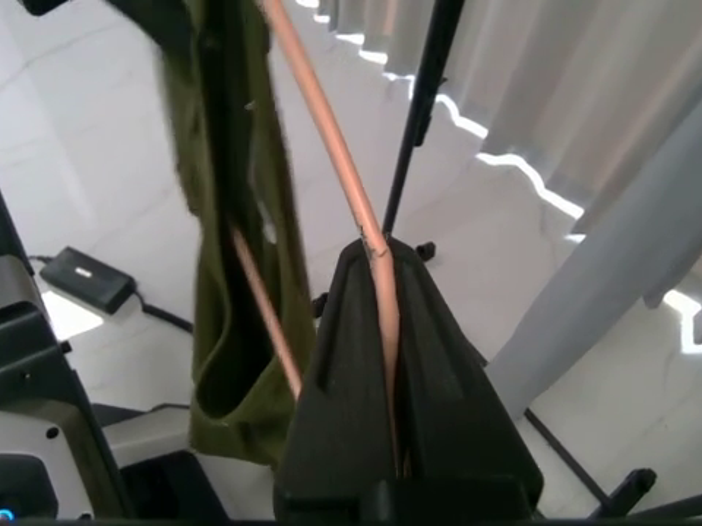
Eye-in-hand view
Question: Please report the distance between the lens and pixel (113, 32).
a. 3.4 m b. 1.8 m c. 6.3 m d. 11.7 m
Answer: b

Question: Which of pixel (490, 165) and pixel (531, 28) is at the front, depth-wise?
a. pixel (490, 165) b. pixel (531, 28)
Answer: b

Question: Give the depth of pixel (657, 460) relative to the camera.
a. 4.6 m b. 0.5 m c. 1.0 m d. 2.2 m
Answer: c

Question: For this image, determine the depth of pixel (574, 152).
a. 3.0 m b. 1.4 m c. 6.3 m
Answer: b

